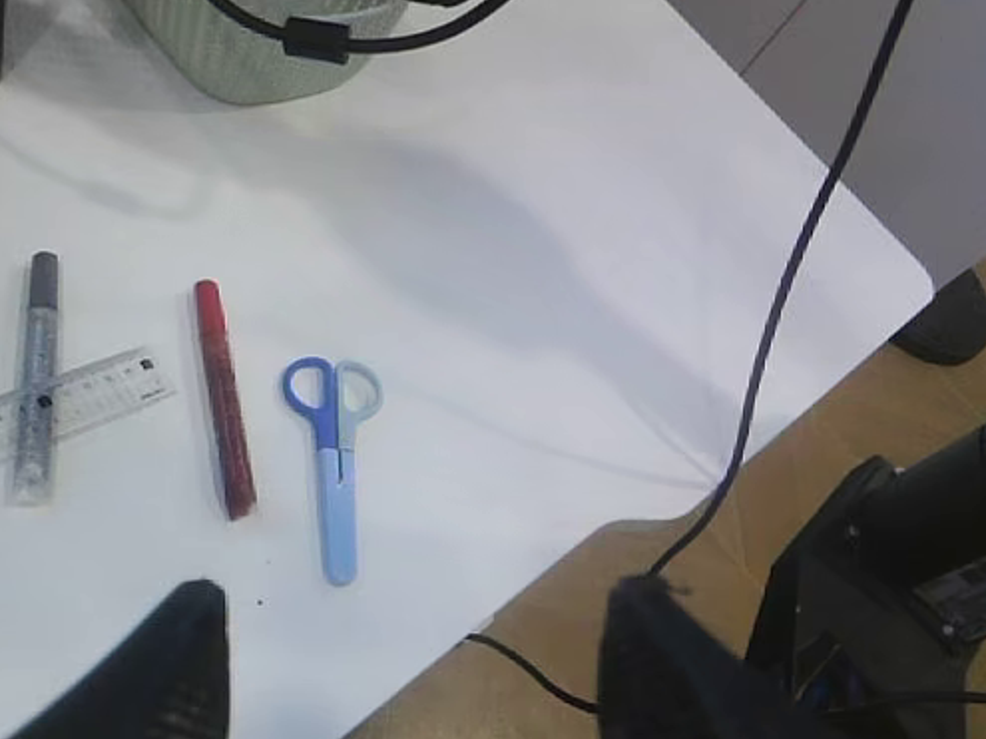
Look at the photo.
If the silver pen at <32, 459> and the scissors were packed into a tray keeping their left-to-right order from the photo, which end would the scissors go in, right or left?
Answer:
Right
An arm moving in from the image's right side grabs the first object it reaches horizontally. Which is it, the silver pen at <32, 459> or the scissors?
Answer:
The scissors
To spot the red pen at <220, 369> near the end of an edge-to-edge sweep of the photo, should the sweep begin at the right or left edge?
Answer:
Right
